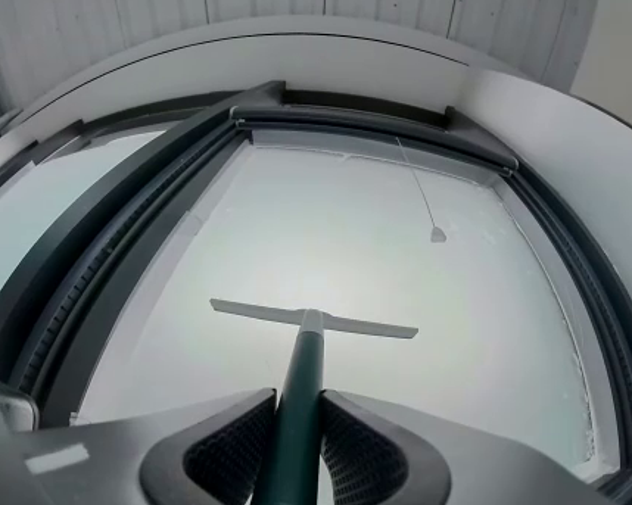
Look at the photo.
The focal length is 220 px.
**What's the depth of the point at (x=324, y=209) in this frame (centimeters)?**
Roughly 41.9 centimeters.

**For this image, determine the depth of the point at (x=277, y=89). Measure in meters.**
Roughly 0.965 meters.

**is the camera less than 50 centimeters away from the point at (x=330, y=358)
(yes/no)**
Yes.

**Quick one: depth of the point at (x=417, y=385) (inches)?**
Roughly 8.2 inches.

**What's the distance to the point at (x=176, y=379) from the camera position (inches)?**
Roughly 7.5 inches.

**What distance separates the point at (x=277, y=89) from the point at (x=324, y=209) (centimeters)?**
Roughly 91.3 centimeters.

